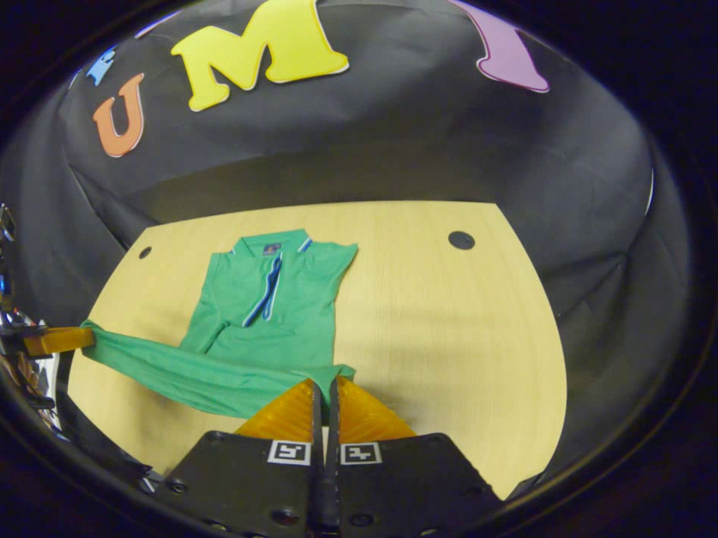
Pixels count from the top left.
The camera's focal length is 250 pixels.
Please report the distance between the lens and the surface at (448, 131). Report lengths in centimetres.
34.9

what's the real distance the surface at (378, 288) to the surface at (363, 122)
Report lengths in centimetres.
33.6

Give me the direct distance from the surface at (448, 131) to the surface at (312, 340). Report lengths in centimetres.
47.0

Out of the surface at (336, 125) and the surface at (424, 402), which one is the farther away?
surface at (336, 125)

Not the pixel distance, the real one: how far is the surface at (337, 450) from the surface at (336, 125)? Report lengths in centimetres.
47.5

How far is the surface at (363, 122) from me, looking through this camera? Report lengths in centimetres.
35.0

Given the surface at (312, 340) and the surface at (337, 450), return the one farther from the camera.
surface at (312, 340)

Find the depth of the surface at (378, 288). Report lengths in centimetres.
38.2

